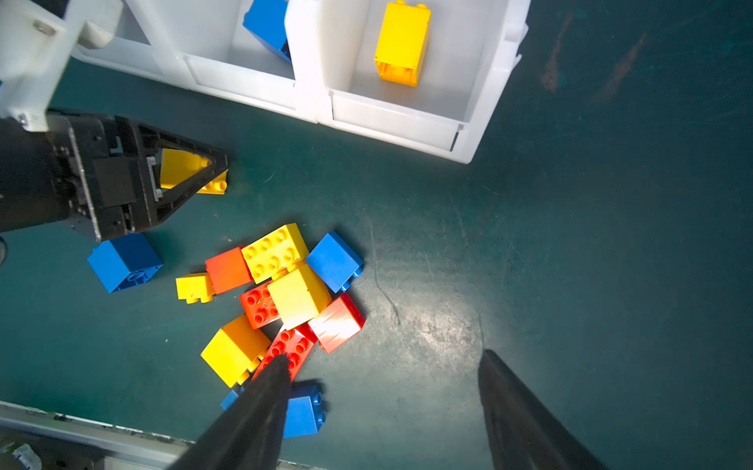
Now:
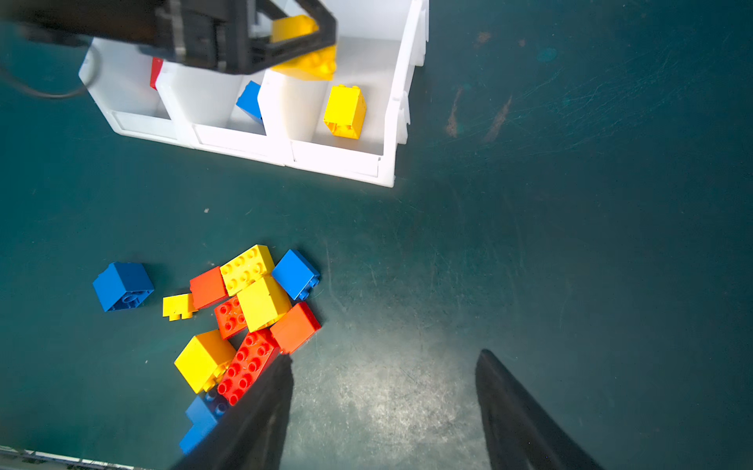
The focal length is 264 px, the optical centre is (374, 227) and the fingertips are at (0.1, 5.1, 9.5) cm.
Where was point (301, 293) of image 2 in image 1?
[343, 286]
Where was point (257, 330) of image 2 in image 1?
[295, 326]
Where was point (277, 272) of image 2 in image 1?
[313, 260]
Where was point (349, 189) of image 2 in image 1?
[401, 158]
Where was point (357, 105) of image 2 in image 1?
[425, 37]
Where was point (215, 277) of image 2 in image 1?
[237, 259]
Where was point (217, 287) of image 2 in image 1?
[240, 271]
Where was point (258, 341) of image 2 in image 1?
[295, 336]
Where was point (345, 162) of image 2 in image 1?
[409, 126]
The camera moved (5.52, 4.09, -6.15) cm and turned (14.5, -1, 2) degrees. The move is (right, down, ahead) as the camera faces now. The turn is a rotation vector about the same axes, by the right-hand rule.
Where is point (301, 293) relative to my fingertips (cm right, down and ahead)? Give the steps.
Same point in image 1: (343, 286)
Lens distortion: small
Without the rotation = (343, 286) rotated by (-14.5, 1, -2) degrees = (348, 363)
Shift in y = 363 - 293 = 70 px
Pixels from centre = 363 - 227 = 136 px
Depth = (focal length × move down - pixels from centre × move ahead) / shift = (264 × 4.09 - 136 × (-6.15)) / 70 = (1079.76 - (-836.4)) / 70 = 1916.16 / 70 = 27.4 cm
Right of the camera ≈ -7.6 cm
Down from the camera ≈ 6.4 cm
Offset = (right, down, depth) - fingertips = (-7.6, 6.4, 27.4) - (0.1, 5.1, 9.5) = (-7.7, 1.3, 17.9) cm
Is that point where the fingertips would close? no
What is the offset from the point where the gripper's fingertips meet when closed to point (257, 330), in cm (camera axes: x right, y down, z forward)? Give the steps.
Same point in image 1: (295, 326)
Lens distortion: small
Without the rotation = (295, 326) rotated by (-14.5, 1, -2) degrees = (294, 415)
Shift in y = 415 - 330 = 85 px
Pixels from centre = 415 - 227 = 188 px
Depth = (focal length × move down - pixels from centre × move ahead) / shift = (264 × 4.09 - 188 × (-6.15)) / 85 = (1079.76 - (-1156.2)) / 85 = 2235.96 / 85 = 26.3 cm
Right of the camera ≈ -11.7 cm
Down from the camera ≈ 9.6 cm
Offset = (right, down, depth) - fingertips = (-11.7, 9.6, 26.3) - (0.1, 5.1, 9.5) = (-11.8, 4.5, 16.8) cm
Is that point where the fingertips would close? no
